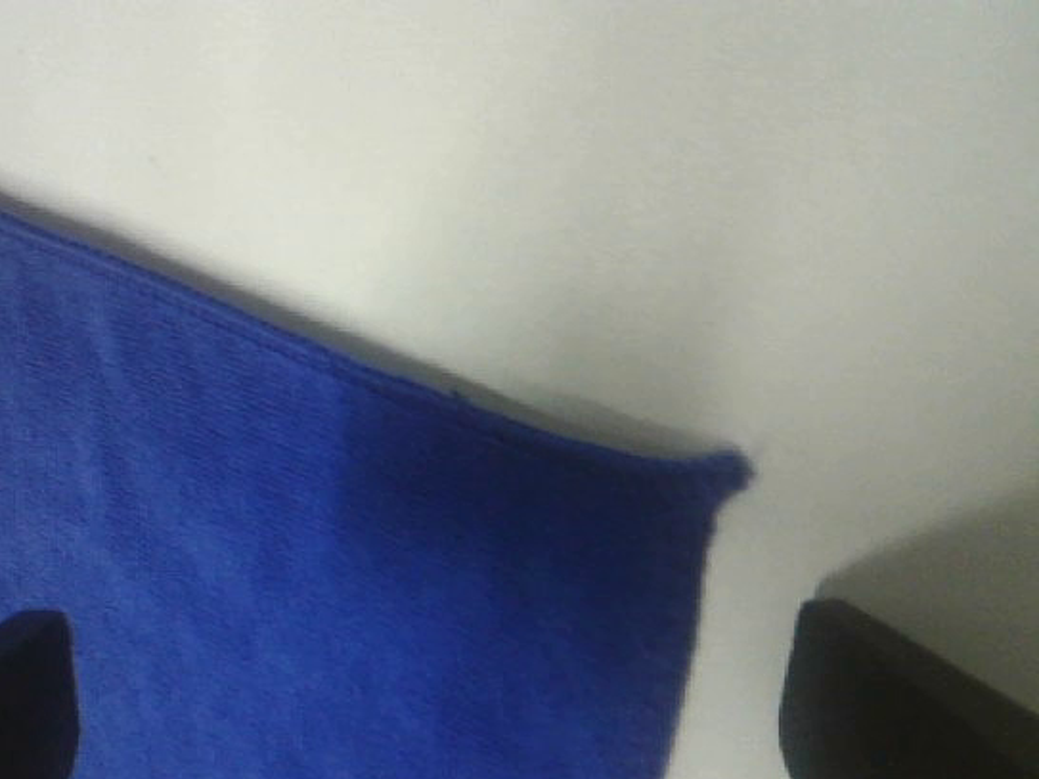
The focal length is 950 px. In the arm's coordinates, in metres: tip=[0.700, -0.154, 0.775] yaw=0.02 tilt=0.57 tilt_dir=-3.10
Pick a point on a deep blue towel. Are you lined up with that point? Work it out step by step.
Deep blue towel: pixel (381, 617)
Going straight down, the gripper lands at: (531, 572)
Offset right in the image: about -0.025 m
Offset up in the image: about -0.015 m
Image right, in the arm's axes = (cos(yaw), sin(yaw)) = (cos(0.02), sin(0.02)) = (1.000, 0.020)
Image up, in the arm's axes = (-sin(yaw), cos(yaw)) = (-0.020, 1.000)
Move = offset right * image right + offset up * image up = -0.025 * (1.000, 0.020) + (-0.015) * (-0.020, 1.000) = (-0.025, -0.015) m
New position = tip + move = (0.700, -0.154) + (-0.025, -0.015) = (0.675, -0.169) m
Length of the move = sqrt((-0.025)^2 + (-0.015)^2) = 0.029 m
Lined up (within 0.02 m)? 0.029 >= 0.02, so no
